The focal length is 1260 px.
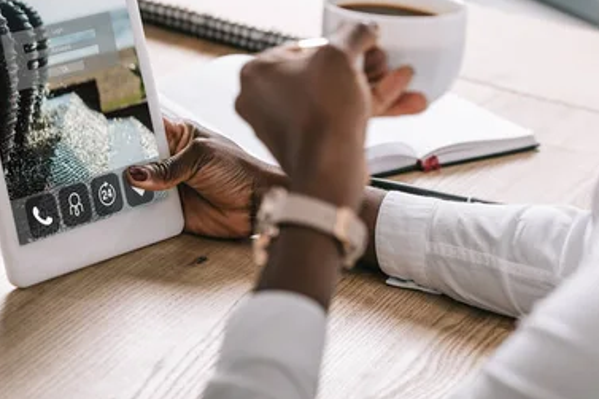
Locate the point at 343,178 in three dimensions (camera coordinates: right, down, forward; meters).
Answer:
(0.03, -0.01, 0.82)

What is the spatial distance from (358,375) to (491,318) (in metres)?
0.17

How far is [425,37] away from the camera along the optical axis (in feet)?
3.32

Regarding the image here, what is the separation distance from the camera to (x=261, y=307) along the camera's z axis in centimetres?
80

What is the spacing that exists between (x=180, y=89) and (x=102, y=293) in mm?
375

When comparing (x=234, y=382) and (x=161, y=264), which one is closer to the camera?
(x=234, y=382)

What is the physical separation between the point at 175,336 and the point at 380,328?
0.56ft

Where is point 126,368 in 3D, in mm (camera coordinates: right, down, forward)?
(-132, 128, 962)

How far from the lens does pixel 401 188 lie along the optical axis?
48.3 inches

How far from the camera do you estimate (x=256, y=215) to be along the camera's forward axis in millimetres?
1163

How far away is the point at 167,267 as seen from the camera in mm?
1106

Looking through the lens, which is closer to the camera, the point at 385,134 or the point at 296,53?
the point at 296,53

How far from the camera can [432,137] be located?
133 cm

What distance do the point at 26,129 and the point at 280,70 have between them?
0.28 meters

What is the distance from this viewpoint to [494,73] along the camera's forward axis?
5.12ft

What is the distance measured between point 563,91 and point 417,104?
58 centimetres

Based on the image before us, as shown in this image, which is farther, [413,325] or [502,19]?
[502,19]

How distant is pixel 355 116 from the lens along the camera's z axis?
0.84 m

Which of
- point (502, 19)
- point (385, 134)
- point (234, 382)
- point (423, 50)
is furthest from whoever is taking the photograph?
point (502, 19)

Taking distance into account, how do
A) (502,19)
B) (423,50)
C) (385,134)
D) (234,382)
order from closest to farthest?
1. (234,382)
2. (423,50)
3. (385,134)
4. (502,19)

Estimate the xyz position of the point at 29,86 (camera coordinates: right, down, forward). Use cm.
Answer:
(-23, -10, 105)

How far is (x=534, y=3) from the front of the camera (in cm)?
380

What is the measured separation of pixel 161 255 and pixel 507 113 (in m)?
0.51
